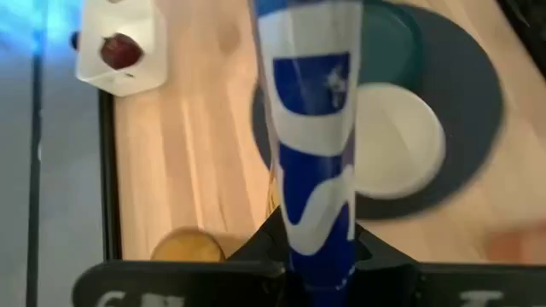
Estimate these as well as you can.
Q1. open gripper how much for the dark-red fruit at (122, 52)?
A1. 6.5 cm

